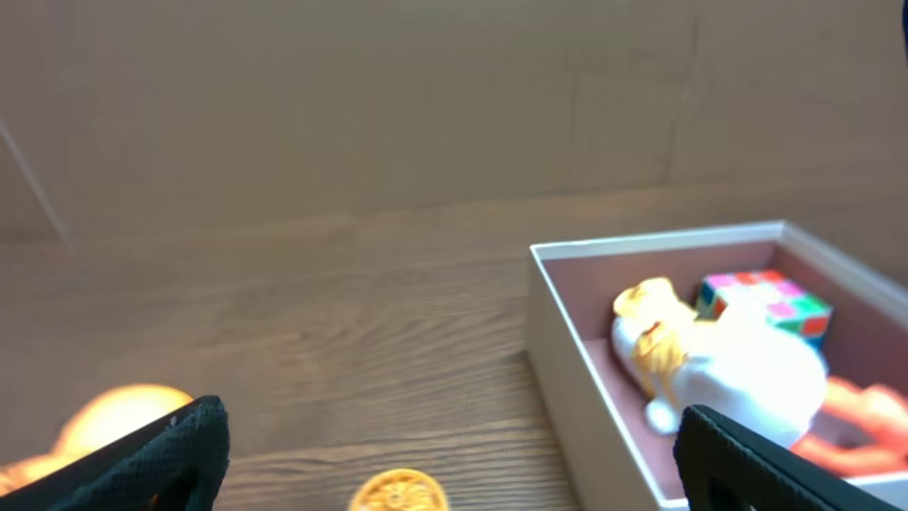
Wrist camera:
How far do the fingertips need to slide left or right to match up with the yellow disc at pixel column 402, row 490? Reply in plain English.
1.1 inches to the left, roughly.
How much up or down, in end-effector terms, separates the jaws' aim from the yellow disc at pixel column 402, row 490? Reply in plain English.
5.6 inches down in the tool frame.
Question for the scene: gripper goes 3 inches ahead in its facing direction — is the multicoloured puzzle cube still beyond it? True or false?
True.
Give the lateral move that would center the gripper on the white toy. Reply in plain English.
5.8 inches to the right, more or less.
What's the horizontal offset of the multicoloured puzzle cube from the tool tip in this view? Reply in plain English.
Close to 8.7 inches to the right.
How far away along the pointing direction is the yellow disc at pixel column 402, row 490 from the gripper fingertips? Reply in plain English.
3.6 inches.
